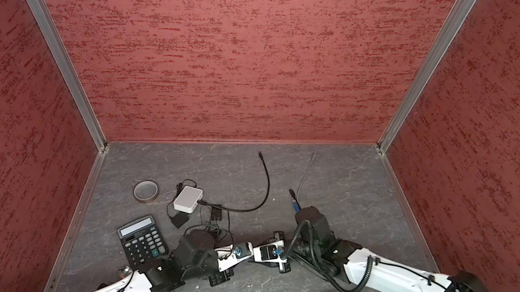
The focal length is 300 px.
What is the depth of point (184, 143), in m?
1.251
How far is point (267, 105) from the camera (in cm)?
112.9
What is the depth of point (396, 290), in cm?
52.9
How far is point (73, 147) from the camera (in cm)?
106.0
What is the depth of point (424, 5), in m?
0.860
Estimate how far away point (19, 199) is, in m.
0.792
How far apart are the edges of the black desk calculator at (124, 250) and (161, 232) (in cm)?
12.0
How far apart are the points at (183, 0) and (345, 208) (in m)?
0.843
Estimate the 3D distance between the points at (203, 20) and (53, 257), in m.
0.876
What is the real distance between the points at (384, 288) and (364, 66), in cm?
75.3
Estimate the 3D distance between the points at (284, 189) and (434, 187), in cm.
49.0
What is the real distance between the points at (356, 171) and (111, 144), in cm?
100.8
